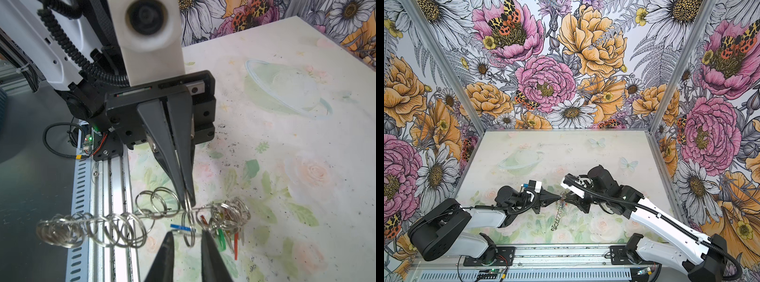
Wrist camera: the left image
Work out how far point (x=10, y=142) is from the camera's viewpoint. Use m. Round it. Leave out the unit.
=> 0.44
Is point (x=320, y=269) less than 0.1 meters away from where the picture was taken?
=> no
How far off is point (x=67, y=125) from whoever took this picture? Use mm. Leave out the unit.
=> 453
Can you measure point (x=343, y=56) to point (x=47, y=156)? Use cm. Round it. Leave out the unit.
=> 88
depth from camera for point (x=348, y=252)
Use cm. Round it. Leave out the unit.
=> 25
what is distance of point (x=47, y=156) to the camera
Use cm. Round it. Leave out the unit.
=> 41
